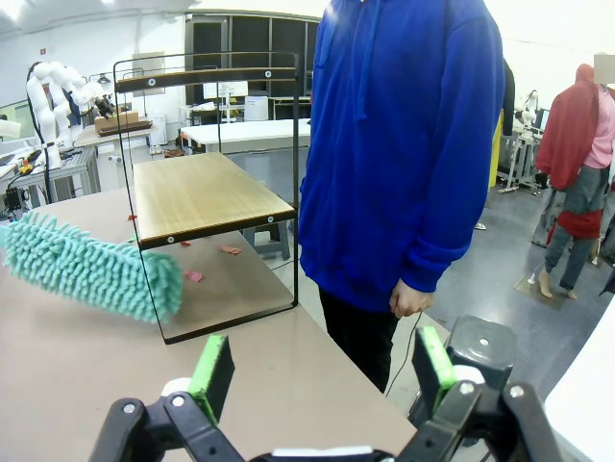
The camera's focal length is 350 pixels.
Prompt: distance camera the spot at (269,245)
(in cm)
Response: about 239.3 centimeters

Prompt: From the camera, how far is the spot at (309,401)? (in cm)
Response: about 37.1 centimeters

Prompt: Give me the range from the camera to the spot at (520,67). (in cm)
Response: about 443.0 centimeters

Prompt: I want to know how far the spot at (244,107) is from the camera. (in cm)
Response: about 557.0 centimeters

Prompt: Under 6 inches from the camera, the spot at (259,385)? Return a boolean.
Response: false

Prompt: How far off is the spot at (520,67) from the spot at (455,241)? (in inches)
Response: about 229.3 inches

